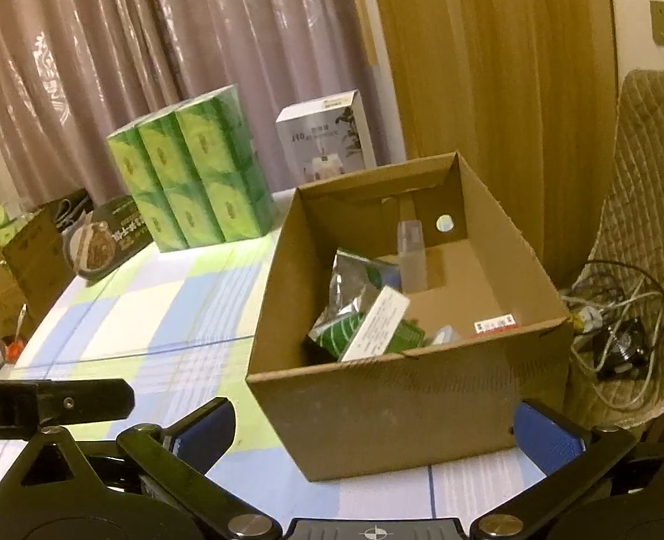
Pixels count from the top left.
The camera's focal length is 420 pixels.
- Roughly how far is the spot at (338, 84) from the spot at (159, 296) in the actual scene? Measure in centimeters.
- Around 111.3 cm.
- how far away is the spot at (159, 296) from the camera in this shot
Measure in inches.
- Around 25.8 in.
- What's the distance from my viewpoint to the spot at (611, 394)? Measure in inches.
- Around 24.5 in.
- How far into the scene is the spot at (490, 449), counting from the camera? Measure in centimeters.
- Around 30.0 cm.
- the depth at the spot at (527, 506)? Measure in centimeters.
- Around 5.5 cm.
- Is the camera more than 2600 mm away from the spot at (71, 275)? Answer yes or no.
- No.
